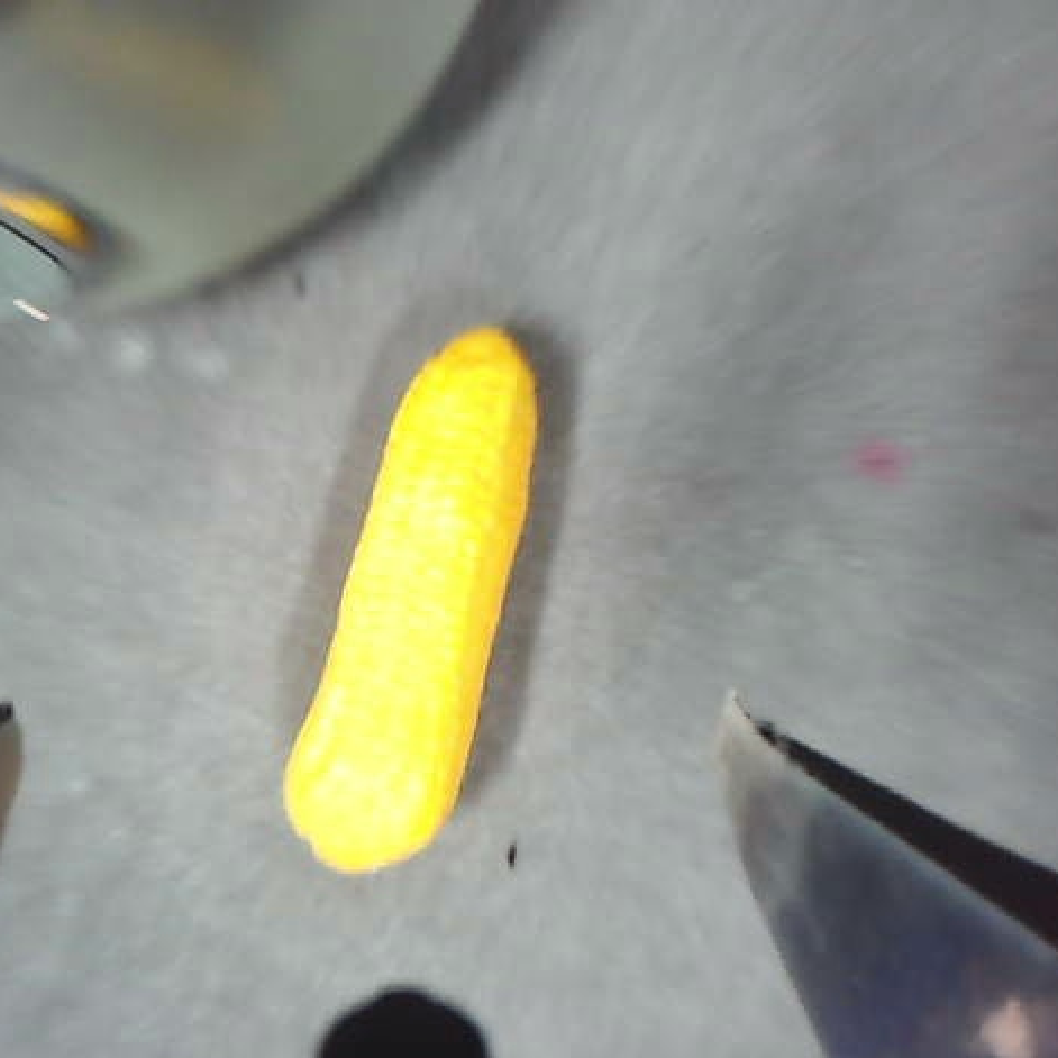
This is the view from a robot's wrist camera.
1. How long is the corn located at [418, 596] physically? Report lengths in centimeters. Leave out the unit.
14
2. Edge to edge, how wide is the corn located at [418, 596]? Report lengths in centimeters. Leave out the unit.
4
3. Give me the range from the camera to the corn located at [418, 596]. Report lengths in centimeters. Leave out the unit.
24
